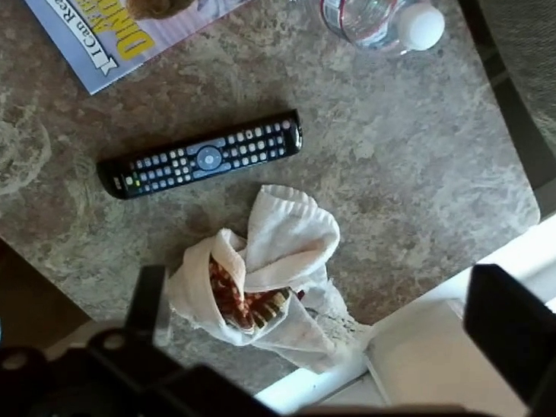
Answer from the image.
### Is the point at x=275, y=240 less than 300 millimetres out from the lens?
no

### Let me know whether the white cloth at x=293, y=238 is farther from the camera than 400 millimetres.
yes

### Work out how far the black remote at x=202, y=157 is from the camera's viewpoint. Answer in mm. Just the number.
550

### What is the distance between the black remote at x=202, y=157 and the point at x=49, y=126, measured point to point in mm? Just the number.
152

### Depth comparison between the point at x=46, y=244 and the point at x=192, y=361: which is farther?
point at x=192, y=361

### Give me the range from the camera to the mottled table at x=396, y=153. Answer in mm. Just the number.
656

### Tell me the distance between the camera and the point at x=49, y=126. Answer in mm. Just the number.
525

